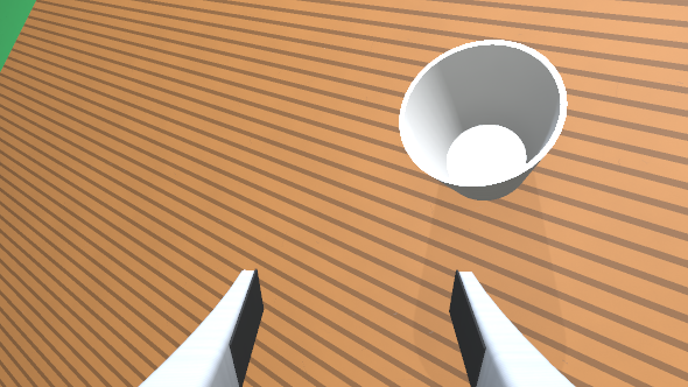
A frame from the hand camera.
The off-center distance of the cup from the gripper centerline is 9.6cm to the right.
The off-center distance of point x=543, y=8 from the gripper centerline is 14.6cm to the right.
The off-center distance of point x=430, y=264 from the gripper centerline is 6.0cm to the right.
The image puts the cup at a depth of 28.7cm.
